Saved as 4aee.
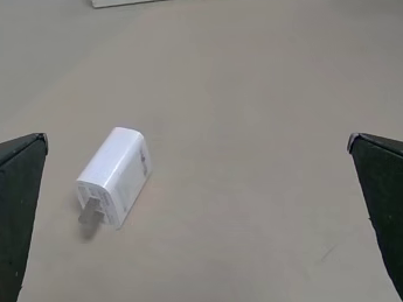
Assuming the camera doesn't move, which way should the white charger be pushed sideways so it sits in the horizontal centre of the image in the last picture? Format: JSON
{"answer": "right"}
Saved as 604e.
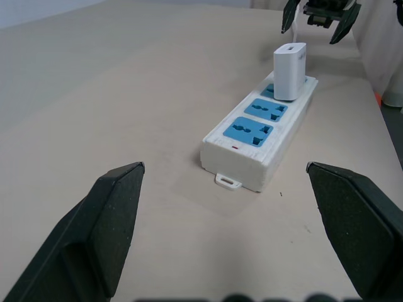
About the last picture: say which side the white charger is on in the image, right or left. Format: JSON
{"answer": "right"}
